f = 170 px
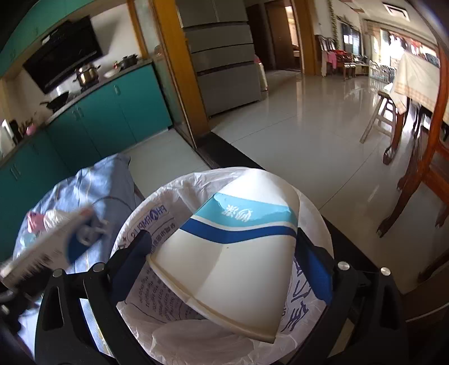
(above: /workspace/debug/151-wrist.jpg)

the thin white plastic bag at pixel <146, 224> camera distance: 25.3 centimetres
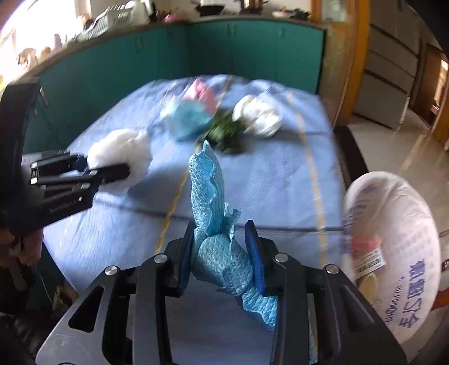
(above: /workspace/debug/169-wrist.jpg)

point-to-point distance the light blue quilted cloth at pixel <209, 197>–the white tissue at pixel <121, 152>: 11.3 centimetres
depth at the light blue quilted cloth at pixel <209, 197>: 10.9 centimetres
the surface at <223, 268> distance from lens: 8.7 centimetres
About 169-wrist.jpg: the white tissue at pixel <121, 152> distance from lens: 15.3 centimetres
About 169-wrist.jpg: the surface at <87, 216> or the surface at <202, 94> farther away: the surface at <202, 94>
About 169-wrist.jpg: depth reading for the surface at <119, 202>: 18.7 centimetres
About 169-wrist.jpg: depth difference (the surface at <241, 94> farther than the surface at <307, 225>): 19.7 centimetres
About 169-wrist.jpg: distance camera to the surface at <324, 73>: 110.9 centimetres
